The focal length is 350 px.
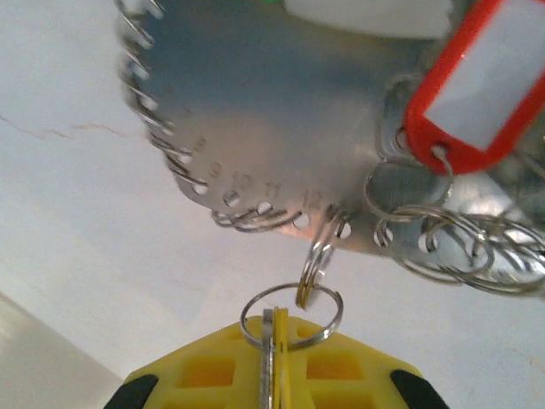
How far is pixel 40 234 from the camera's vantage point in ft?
0.837

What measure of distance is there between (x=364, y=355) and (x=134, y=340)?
31.2 centimetres

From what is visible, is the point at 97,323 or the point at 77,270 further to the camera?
the point at 97,323

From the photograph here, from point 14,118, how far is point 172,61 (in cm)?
11.3

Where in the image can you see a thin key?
(268, 367)

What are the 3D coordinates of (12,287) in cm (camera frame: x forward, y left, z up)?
(33.0, 25.0, -7.9)

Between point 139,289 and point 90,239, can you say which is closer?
point 90,239

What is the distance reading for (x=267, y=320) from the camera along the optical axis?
87mm

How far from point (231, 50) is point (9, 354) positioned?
411mm

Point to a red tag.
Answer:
[483, 77]

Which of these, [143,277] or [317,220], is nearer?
[317,220]

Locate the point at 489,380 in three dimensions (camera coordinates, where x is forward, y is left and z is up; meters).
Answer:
(0.213, -0.133, -0.107)

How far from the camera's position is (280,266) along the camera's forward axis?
0.663ft

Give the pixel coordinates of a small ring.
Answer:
(317,259)

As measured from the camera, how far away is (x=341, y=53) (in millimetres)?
120

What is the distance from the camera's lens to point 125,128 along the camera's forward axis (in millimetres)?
171

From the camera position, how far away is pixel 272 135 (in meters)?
0.137

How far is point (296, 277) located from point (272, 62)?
0.123 metres

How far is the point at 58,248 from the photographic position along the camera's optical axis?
0.260 meters

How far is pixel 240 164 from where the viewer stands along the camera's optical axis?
0.148 metres
